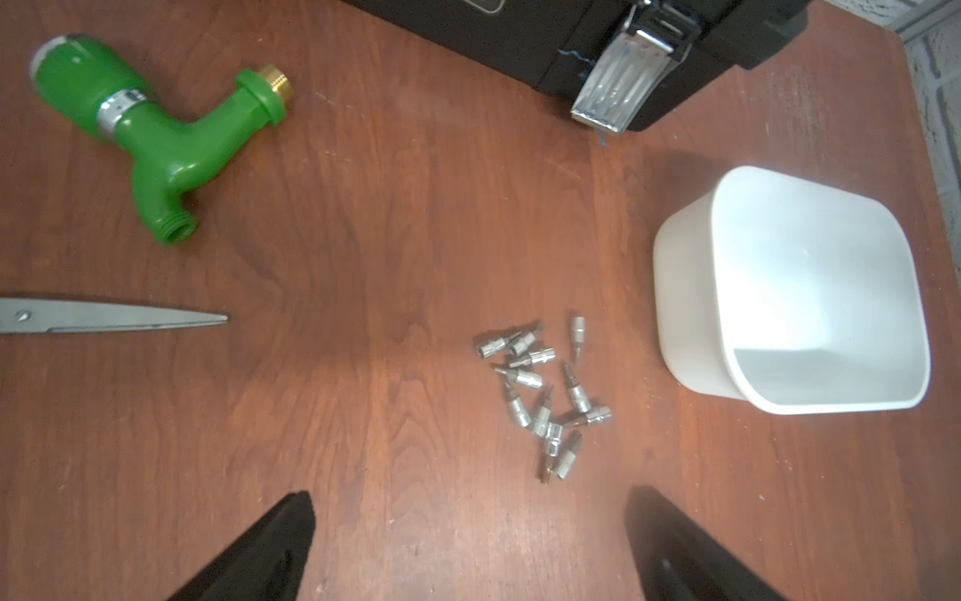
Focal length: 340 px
> the move, not forward, that aims the claw at the green pipe fitting? Measure in inches.
left by 6.9 inches / up by 4.2 inches
> How far past the fingertips, in the pointing direction, is the white storage box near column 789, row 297? Measure in inches.
9.6 inches
> How far from the camera would you say the green pipe fitting is? Measure in inches.
6.0 inches
> Which way should I jog the tool to line it up with the white storage box, left or right?
right
